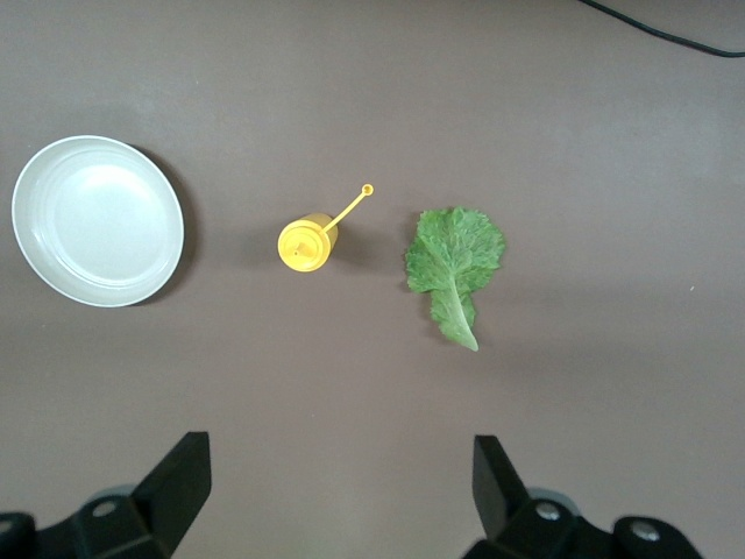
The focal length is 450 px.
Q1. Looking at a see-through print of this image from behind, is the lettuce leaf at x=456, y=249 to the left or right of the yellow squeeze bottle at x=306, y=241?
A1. Left.

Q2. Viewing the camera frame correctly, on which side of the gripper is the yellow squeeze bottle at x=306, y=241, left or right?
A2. Left.

